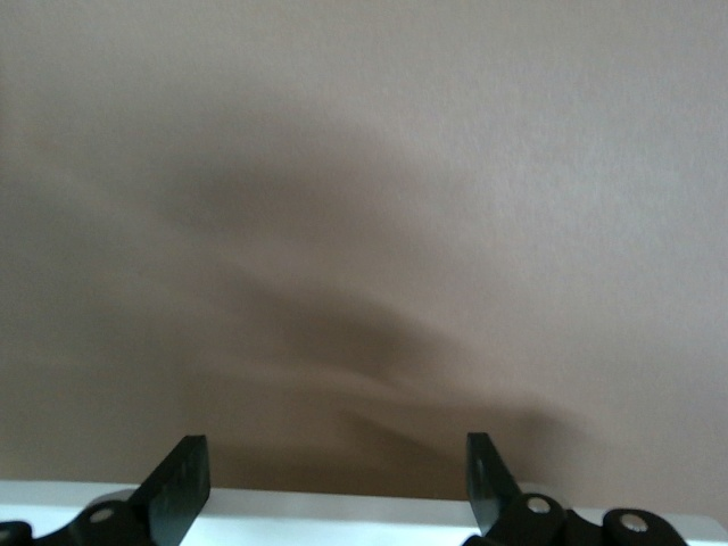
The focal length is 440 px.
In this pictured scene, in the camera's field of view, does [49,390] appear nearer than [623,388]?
No

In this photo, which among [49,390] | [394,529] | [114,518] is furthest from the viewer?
[49,390]

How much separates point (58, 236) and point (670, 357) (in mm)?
284

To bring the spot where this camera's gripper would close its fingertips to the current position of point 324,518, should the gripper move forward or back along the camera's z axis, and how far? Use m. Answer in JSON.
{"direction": "back", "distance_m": 0.019}

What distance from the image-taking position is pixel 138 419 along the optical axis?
8.81 inches

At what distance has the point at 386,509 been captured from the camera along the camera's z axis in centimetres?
14.9

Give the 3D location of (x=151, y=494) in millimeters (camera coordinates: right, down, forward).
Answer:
(-57, 57, 115)

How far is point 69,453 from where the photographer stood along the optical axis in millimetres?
232

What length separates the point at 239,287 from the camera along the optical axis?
202 mm

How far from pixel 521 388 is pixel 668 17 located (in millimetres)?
159

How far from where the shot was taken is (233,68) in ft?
0.583

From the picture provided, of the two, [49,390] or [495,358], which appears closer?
[495,358]

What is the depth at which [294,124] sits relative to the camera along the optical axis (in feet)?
0.596

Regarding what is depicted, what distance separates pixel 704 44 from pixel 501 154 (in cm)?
8.2

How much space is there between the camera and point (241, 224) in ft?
0.637

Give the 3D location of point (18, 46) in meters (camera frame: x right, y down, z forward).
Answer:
(-0.144, -0.096, 0.181)

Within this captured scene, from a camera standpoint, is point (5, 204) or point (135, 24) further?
point (5, 204)

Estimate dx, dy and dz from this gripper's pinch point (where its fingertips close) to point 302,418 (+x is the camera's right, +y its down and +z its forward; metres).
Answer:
(-0.022, 0.007, 0.052)

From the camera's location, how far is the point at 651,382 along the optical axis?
199mm

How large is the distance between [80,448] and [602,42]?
0.308 metres

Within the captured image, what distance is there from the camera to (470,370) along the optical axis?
0.204 metres

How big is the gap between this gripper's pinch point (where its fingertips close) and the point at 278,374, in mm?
59

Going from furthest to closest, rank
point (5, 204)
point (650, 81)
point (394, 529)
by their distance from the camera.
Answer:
1. point (5, 204)
2. point (650, 81)
3. point (394, 529)

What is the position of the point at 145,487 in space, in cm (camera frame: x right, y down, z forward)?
(-6.0, 5.6, 11.8)

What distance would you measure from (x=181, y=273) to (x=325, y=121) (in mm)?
95

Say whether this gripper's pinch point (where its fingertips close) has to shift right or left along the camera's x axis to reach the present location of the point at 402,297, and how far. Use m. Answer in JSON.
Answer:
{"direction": "right", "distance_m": 0.026}

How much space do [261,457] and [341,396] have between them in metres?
0.056
